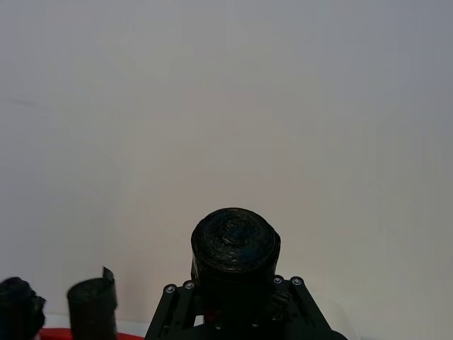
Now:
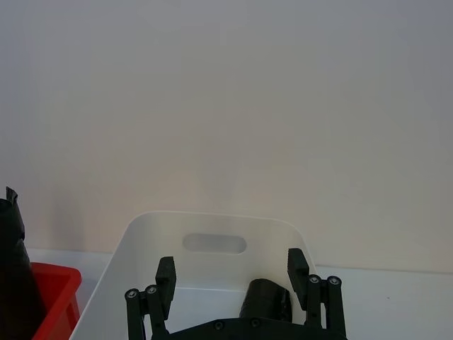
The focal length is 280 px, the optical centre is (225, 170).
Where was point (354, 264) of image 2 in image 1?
out of view
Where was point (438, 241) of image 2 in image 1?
out of view
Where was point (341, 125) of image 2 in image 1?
[372, 208]
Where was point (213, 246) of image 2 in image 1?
hidden
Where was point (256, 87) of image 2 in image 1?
[296, 181]
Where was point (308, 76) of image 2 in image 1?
[339, 170]
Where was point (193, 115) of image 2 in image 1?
[245, 204]
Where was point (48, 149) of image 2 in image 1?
[127, 233]
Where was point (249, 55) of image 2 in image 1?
[290, 158]
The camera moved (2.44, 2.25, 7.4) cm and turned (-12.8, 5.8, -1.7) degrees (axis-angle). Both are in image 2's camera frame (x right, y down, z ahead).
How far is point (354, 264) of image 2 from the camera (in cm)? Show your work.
Same point in image 1: out of view, so can't triangulate
Depth ~ 42.8 cm
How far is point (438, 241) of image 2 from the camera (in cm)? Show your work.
Same point in image 1: out of view, so can't triangulate
Depth ~ 41.0 cm
